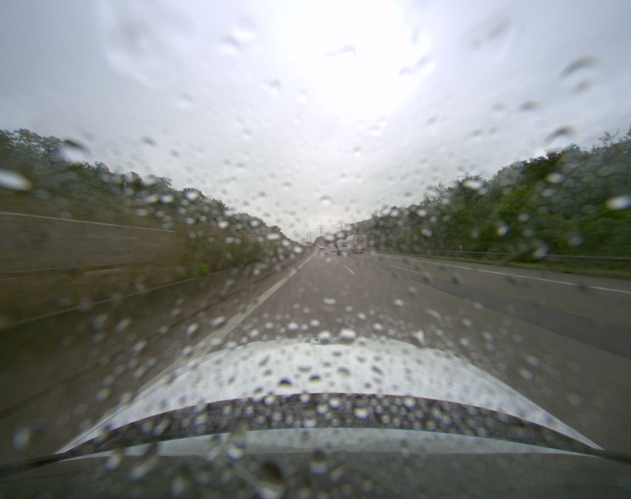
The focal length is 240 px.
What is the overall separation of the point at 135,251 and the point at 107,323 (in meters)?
1.72

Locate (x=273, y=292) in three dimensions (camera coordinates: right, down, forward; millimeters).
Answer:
(-1443, 1459, 8454)

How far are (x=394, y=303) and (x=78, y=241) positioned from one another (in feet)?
21.3

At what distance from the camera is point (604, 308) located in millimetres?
5408

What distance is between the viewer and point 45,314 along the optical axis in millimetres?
3003

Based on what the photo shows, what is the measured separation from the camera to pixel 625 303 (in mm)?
5774

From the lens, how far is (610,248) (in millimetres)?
12836

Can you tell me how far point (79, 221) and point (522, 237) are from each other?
30709 millimetres

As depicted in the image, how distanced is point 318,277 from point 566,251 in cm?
1607

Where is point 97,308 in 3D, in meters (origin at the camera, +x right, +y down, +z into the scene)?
(-3.09, 0.83, 3.55)

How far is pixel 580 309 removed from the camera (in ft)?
17.7

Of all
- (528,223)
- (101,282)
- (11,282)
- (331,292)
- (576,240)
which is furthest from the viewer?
(528,223)

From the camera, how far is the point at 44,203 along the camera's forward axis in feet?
11.2

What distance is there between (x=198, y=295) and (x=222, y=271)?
1701 millimetres

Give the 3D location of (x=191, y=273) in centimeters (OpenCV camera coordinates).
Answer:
(-327, 62, 651)

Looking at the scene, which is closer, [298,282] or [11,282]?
[11,282]

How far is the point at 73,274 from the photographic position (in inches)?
144

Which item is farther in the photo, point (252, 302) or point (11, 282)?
point (252, 302)

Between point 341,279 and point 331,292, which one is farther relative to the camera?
point 341,279

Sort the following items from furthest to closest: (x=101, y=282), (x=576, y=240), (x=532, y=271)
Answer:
(x=576, y=240), (x=532, y=271), (x=101, y=282)

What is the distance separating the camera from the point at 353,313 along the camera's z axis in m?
5.55

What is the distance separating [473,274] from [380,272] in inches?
177

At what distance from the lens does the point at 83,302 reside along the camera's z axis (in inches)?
151
